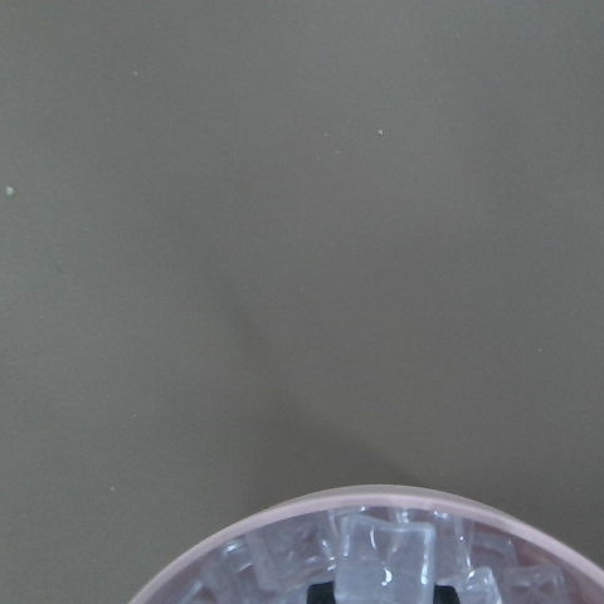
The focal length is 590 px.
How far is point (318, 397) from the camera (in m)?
0.26
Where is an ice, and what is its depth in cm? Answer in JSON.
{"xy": [530, 584], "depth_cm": 19.4}
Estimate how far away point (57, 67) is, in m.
0.27
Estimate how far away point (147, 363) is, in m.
0.27
